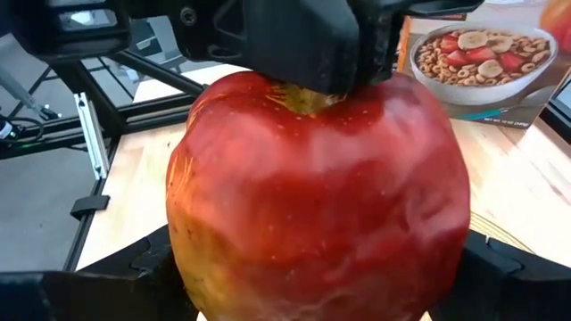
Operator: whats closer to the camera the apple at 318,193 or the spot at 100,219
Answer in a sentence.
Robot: Looking at the apple at 318,193 and the spot at 100,219, what sits nearer the lens is the apple at 318,193.
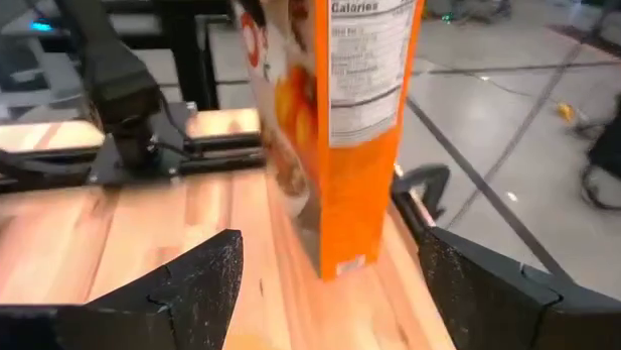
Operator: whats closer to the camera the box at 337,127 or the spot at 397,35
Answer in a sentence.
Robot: Looking at the box at 337,127 and the spot at 397,35, what sits nearer the lens is the spot at 397,35.
